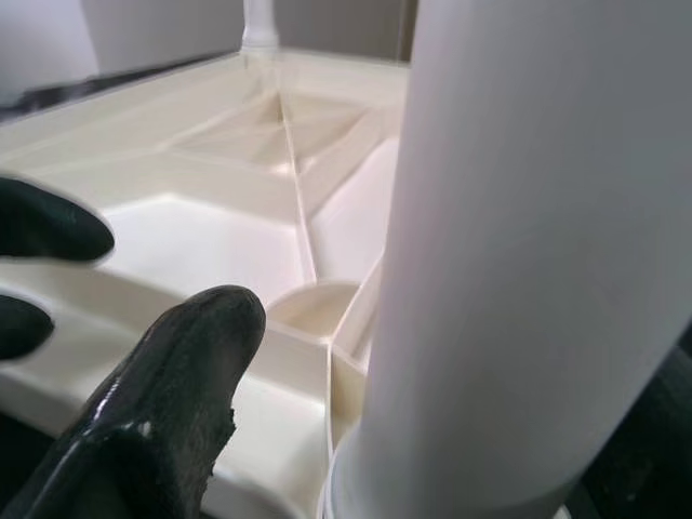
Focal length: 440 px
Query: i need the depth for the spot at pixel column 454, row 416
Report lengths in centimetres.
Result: 5.7 cm.
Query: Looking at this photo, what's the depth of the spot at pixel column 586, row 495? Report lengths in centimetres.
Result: 6.2 cm.
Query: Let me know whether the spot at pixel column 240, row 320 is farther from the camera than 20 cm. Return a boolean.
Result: False
